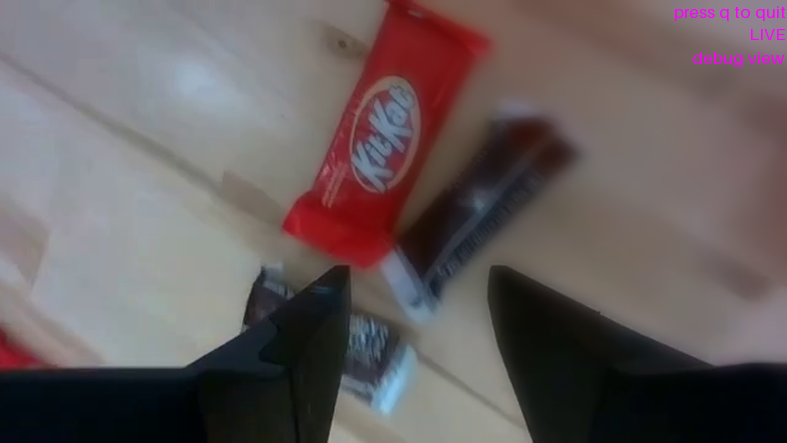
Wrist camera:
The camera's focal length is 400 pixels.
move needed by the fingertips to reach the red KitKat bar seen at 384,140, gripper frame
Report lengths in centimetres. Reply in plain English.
To get to the red KitKat bar seen at 384,140: 1.3 centimetres left, 3.4 centimetres up and 3.3 centimetres forward.
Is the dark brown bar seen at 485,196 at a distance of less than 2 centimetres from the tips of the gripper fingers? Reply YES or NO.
NO
